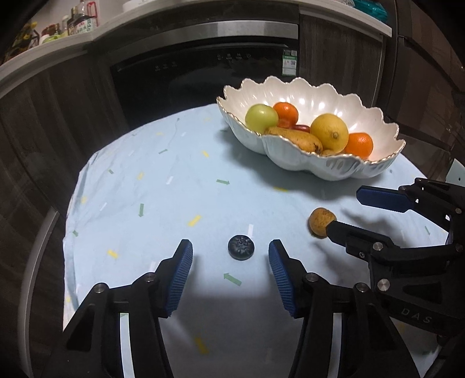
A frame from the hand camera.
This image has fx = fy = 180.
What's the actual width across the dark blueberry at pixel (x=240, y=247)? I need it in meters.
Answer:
I'd put it at 0.022 meters.
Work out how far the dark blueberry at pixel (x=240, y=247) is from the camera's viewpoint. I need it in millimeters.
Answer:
Looks like 139 millimeters.
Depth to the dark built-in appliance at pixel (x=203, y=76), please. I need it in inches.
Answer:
It's 16.9 inches away.
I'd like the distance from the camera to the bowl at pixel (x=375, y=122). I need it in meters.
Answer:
I'd say 0.211 meters.
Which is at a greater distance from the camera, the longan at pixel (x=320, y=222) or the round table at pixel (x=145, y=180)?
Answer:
It's the round table.
